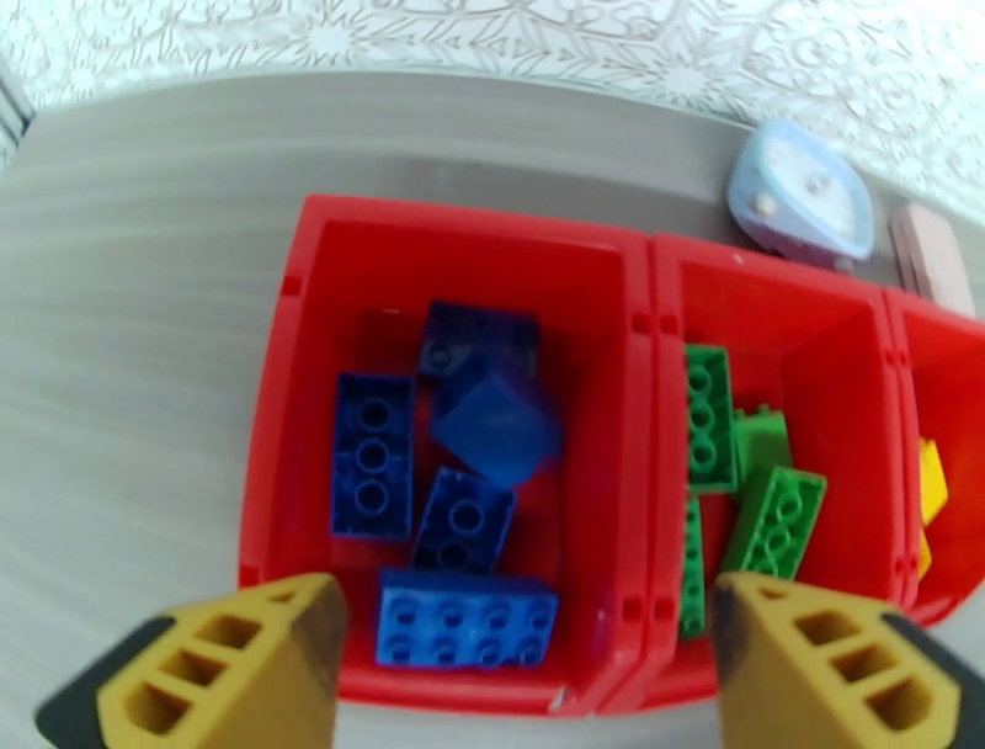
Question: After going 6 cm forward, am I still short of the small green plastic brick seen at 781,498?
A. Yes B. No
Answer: A

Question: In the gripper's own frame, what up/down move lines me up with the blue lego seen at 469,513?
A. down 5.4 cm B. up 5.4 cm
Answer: A

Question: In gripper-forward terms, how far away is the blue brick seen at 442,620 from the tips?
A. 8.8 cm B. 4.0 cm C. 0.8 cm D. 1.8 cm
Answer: B

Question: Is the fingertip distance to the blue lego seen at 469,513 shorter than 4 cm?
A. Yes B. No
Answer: B

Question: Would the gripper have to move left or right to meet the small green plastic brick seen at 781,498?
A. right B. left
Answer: A

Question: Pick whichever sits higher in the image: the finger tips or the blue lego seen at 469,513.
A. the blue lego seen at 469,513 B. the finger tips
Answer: A

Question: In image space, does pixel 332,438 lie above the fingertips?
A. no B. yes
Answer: B

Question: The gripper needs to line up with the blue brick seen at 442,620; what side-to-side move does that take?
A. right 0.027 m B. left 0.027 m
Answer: B

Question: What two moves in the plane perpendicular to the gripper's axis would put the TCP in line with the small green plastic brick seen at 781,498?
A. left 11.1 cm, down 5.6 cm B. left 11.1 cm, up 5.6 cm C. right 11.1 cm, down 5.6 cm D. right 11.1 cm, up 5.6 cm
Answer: C

